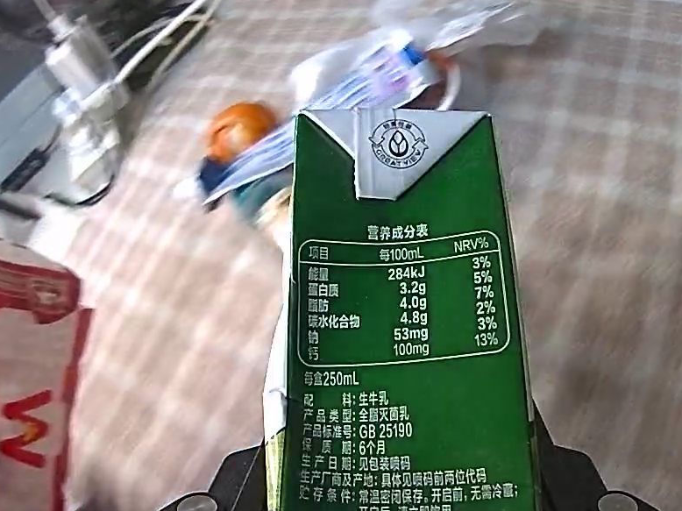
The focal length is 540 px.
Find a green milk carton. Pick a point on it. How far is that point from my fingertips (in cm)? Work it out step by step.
Where the fingertips would meet: pixel (413, 415), depth ~ 12.9 cm
Green milk carton: pixel (401, 465), depth ~ 8.2 cm
Forward = object depth - fingertip depth = 8.2 - 12.9 = -4.7 cm
Right of the fingertips ~ -0.2 cm
Down from the fingertips ~ -0.5 cm
Total distance = sqrt(forward**2 + right**2 + down**2) = sqrt((-4.7)**2 + (-0.2)**2 + (-0.5)**2) = 4.7 cm
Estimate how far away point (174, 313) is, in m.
0.32
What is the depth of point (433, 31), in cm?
29.4
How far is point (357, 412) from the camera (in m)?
0.09
